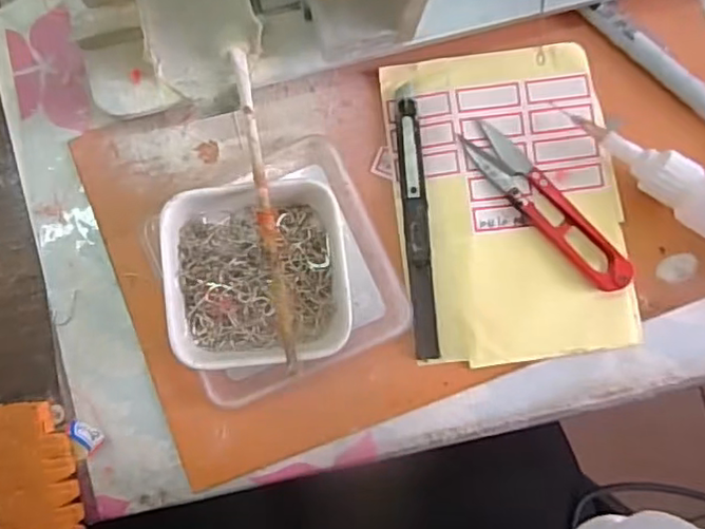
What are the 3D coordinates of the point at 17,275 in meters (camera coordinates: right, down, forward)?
(-0.172, 0.005, 0.316)

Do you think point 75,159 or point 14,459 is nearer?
point 14,459

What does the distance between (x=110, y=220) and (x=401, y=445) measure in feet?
0.601

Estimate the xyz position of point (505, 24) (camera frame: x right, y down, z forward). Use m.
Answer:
(0.072, -0.116, 0.333)

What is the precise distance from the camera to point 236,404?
12.31 inches

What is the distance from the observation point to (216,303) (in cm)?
29.8

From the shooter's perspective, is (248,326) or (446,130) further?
(446,130)

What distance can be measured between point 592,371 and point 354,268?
0.125m

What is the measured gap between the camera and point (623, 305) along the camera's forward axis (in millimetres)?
335

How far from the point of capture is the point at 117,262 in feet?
1.046

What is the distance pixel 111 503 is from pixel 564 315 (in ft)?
0.784

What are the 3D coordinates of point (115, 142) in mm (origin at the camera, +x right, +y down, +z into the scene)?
(-122, -63, 325)

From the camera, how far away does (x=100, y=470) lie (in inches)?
12.00

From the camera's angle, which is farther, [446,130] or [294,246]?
[446,130]

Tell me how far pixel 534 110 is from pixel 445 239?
7.8cm

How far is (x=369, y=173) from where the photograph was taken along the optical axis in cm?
33.3

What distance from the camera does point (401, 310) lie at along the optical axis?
1.060ft

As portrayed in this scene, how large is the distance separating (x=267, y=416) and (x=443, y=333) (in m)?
0.095

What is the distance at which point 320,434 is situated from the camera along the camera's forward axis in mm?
319

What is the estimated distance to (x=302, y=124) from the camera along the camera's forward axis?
0.333 metres

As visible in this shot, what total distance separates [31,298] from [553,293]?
0.856 ft
